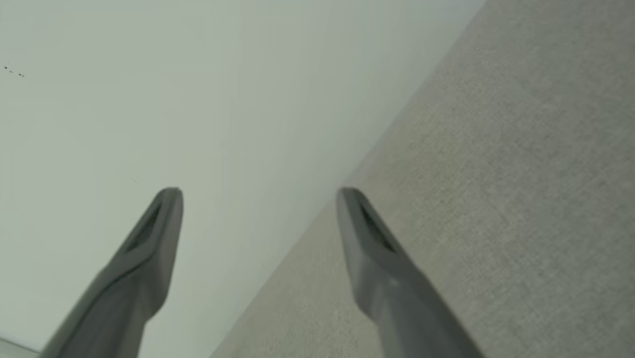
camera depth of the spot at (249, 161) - 67.6 cm
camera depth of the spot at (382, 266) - 8.2 cm
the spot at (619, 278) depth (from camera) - 17.9 cm
